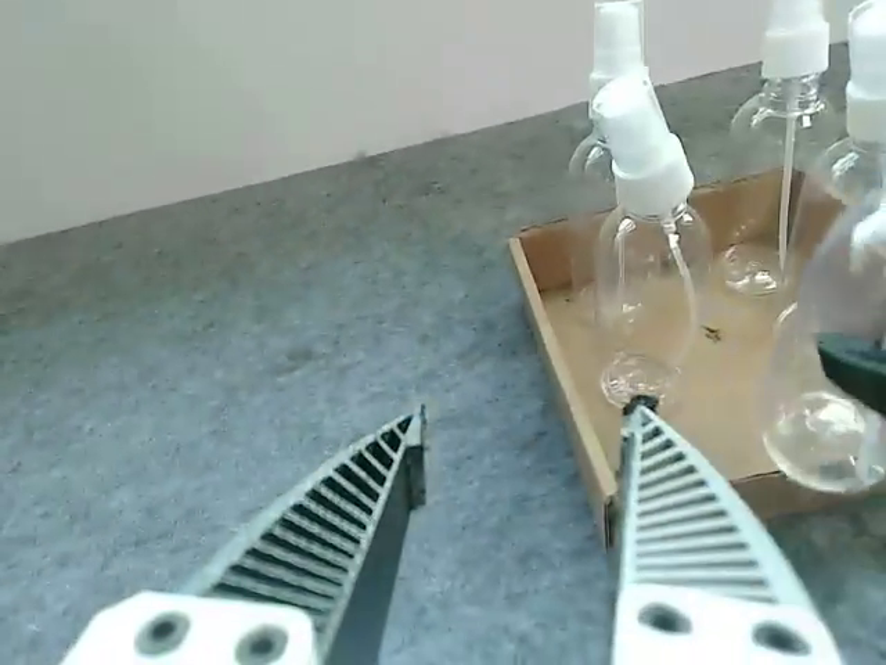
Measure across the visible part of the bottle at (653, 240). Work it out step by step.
Physical span ~ 4.0 cm
Opposite edges: (597, 241), (709, 240)
Span in the image = sqrt((709 - 597)**2 + (241 - 240)**2) = 112 px
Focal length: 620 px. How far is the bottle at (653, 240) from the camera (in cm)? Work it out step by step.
Distance = focal length * physical span / span in the image = 620 * 4.0 / 112 = 22.1 cm
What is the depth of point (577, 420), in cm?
23.1
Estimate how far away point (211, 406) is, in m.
0.333
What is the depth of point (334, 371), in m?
0.333
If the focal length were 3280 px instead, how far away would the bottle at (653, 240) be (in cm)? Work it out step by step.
Distance = focal length * physical span / span in the image = 3280 * 4.0 / 112 = 117.1 cm
